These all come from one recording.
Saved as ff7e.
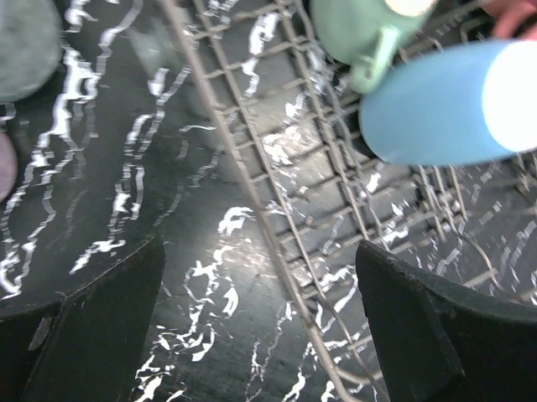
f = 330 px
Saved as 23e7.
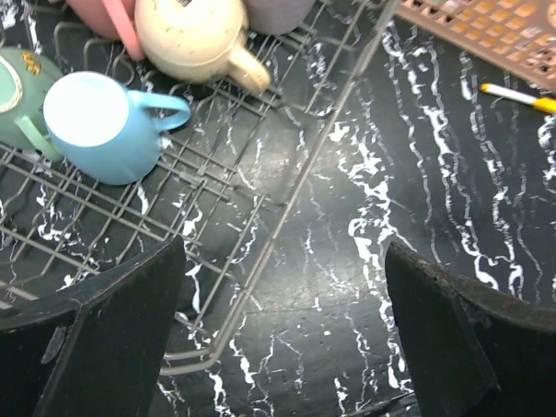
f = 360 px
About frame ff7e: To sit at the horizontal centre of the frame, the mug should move left.
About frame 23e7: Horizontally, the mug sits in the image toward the left.
